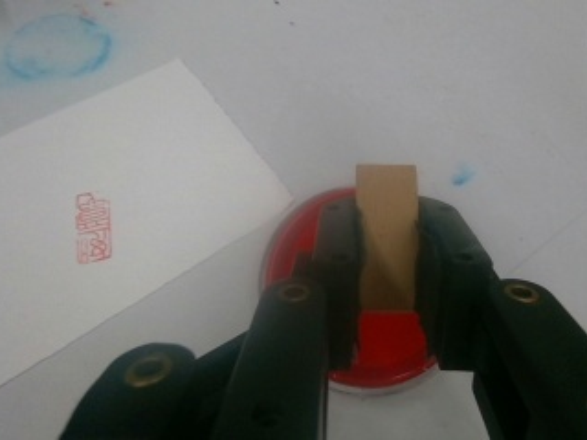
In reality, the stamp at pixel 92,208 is 0.014 m wide.
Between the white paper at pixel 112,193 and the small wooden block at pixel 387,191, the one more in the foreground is the small wooden block.
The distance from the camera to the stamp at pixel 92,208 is 0.165 m.
